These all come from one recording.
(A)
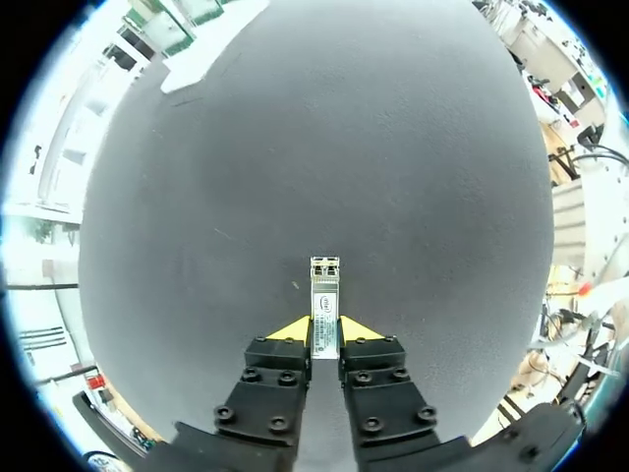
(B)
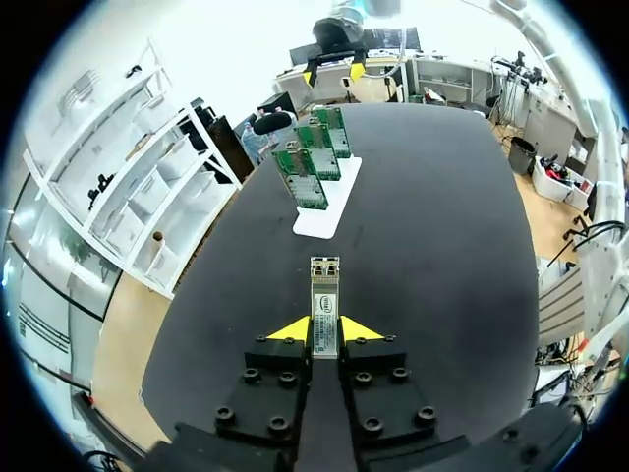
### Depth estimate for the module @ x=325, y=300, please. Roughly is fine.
0.11 metres

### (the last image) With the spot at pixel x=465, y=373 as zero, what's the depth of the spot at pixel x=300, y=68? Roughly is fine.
2.04 metres

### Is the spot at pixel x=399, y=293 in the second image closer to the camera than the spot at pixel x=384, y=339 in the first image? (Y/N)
N

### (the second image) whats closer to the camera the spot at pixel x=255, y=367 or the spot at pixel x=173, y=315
The spot at pixel x=255, y=367

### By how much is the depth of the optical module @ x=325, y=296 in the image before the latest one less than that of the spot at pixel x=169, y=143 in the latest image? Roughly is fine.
1.25 metres

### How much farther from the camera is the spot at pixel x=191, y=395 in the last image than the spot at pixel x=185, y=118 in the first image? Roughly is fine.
0.09 metres

